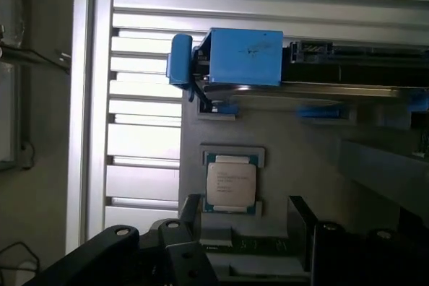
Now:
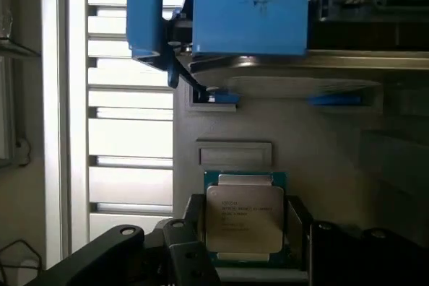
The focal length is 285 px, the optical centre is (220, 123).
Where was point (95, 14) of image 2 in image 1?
[117, 34]
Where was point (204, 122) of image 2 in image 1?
[207, 129]
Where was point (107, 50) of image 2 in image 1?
[126, 65]
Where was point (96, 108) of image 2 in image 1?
[114, 115]
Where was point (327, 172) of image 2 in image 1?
[312, 174]
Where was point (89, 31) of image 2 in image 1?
[112, 49]
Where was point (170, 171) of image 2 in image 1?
[177, 171]
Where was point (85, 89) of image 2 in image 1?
[106, 98]
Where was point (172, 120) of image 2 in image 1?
[180, 127]
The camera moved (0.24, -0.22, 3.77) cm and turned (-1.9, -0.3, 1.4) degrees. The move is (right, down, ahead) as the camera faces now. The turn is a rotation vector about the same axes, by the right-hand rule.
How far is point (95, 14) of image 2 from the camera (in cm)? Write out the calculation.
Same point in image 1: (117, 34)
Lens distortion: small
Without the rotation = (117, 34) rotated by (1.9, 0.3, -1.4) degrees = (115, 26)
Shift in x = 115 − 95 = 20 px
Pixels from centre = 115 − 220 = -105 px
Depth = (focal length × move right − pixels from centre × move ahead) ÷ shift = (285 × 0.24 − (-105) × 3.77) ÷ 20 = (68.4 − (-395.85)) ÷ 20 = 464.25 ÷ 20 = 23.2 cm
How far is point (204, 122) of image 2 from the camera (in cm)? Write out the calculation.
Same point in image 1: (207, 129)
Lens distortion: small
Without the rotation = (207, 129) rotated by (1.9, 0.3, -1.4) degrees = (209, 120)
Shift in x = 209 − 204 = 5 px, too small to triangulate
Estimated depth ≈ 21.9 cm
